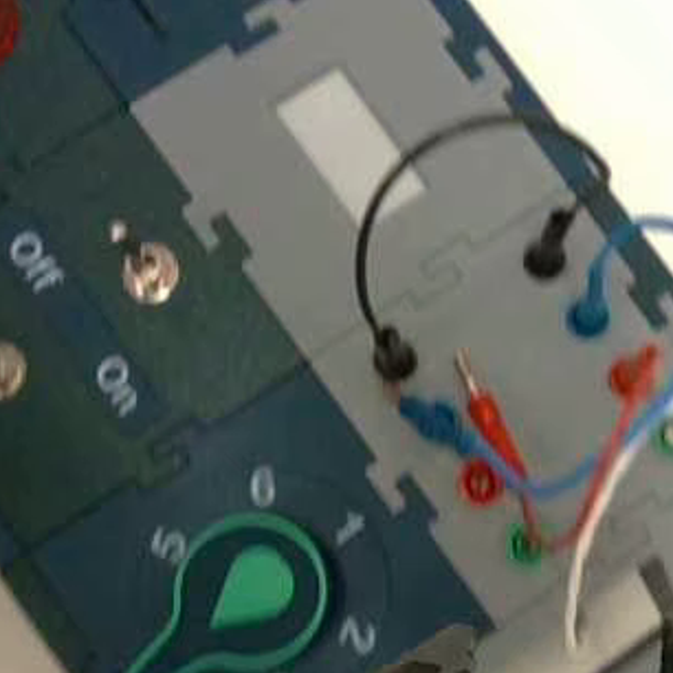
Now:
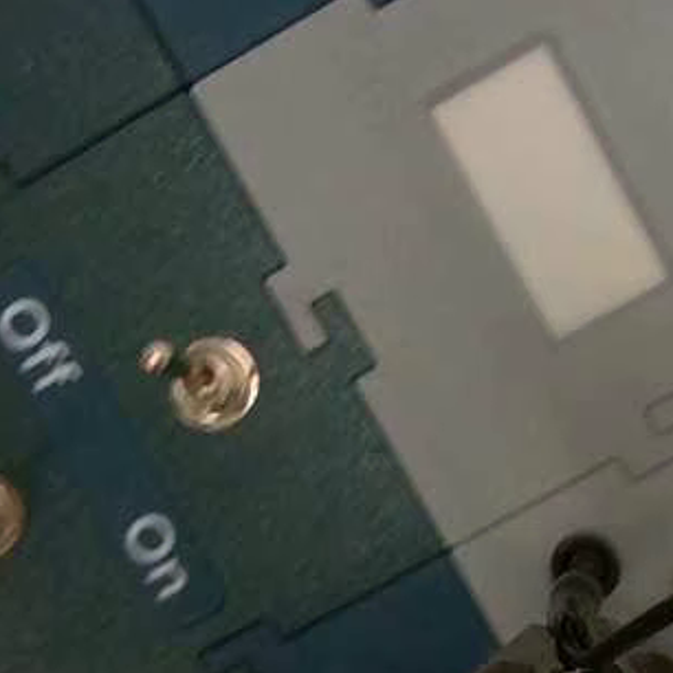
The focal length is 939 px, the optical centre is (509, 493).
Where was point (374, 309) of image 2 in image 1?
[249, 221]
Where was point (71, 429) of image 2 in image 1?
[58, 311]
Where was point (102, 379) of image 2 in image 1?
[77, 278]
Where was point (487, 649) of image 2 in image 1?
[341, 423]
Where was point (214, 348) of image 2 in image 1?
[149, 253]
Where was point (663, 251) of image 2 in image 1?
[419, 174]
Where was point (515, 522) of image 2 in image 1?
[348, 339]
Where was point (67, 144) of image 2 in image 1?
[52, 143]
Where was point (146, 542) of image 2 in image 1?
[110, 376]
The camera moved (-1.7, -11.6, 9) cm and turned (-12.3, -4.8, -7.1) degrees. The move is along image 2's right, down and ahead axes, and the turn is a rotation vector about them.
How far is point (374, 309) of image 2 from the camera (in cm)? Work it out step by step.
Same point in image 1: (249, 221)
Lens distortion: small
With the camera's turn undone = (249, 221) rotated by (12.3, 4.8, 7.1) degrees = (363, -36)
Parallax in y = -36 - 309 = -345 px
Pixels from centre = -36 - 493 = -529 px
Depth = (focal length * move down - pixels from centre * move ahead) / parallax = (939 * (-11.6) - (-529) * 9) / (-345) = (-10892.4 - (-4761)) / (-345) = -6131.4 / (-345) = 17.8 cm
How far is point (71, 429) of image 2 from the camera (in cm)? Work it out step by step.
Same point in image 1: (58, 311)
Lens distortion: small
With the camera's turn undone = (58, 311) rotated by (12.3, 4.8, 7.1) degrees = (162, 47)
Parallax in y = 47 - 429 = -382 px
Pixels from centre = 47 - 493 = -446 px
Depth = (focal length * move down - pixels from centre * move ahead) / parallax = (939 * (-11.6) - (-446) * 9) / (-382) = (-10892.4 - (-4014)) / (-382) = -6878.4 / (-382) = 18.0 cm
